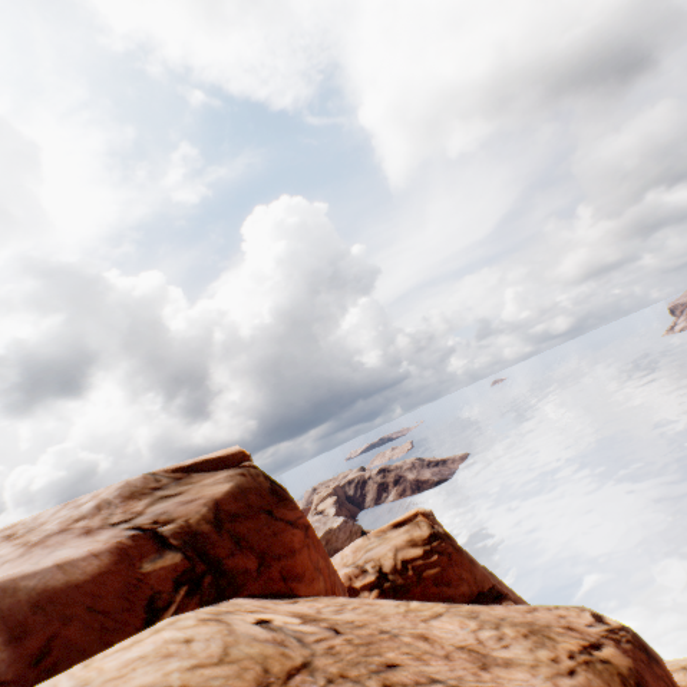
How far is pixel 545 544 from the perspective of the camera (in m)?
60.8

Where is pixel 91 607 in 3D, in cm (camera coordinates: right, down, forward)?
(-411, 439, 766)

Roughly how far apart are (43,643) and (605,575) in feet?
185

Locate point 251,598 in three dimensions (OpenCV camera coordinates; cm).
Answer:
(-181, 518, 915)

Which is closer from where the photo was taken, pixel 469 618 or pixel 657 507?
pixel 469 618

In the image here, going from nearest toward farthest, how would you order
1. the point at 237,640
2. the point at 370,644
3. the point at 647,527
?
the point at 237,640 < the point at 370,644 < the point at 647,527

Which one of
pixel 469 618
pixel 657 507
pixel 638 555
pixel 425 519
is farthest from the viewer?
pixel 657 507

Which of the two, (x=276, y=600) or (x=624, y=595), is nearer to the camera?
(x=276, y=600)

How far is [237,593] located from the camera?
972 centimetres

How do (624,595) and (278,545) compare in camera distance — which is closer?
(278,545)

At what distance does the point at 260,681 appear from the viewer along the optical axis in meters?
4.78

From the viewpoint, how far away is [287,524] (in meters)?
12.3

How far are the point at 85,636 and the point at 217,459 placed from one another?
7641 mm

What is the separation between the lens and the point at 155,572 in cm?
884

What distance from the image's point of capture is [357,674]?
17.4 feet

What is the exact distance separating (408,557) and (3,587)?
903 inches

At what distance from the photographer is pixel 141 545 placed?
946 centimetres

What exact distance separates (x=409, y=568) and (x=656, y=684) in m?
19.8

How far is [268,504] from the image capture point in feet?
42.6

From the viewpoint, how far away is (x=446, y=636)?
7.14m

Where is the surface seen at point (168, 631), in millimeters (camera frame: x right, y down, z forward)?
(-2139, 3598, 5685)

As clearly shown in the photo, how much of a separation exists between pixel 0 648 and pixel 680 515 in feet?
217

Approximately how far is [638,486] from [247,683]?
76.6 metres
